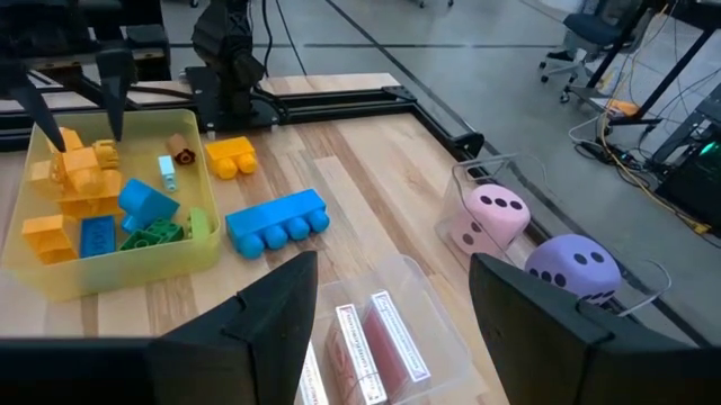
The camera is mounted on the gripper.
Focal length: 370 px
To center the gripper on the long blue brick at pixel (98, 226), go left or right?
Left.
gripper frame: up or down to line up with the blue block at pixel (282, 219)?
Down.
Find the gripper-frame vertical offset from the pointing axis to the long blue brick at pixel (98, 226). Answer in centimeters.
11.9 centimeters down.
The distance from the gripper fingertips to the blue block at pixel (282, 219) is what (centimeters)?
37.5 centimeters.
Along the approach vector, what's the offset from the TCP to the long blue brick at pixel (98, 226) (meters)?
0.295 meters.
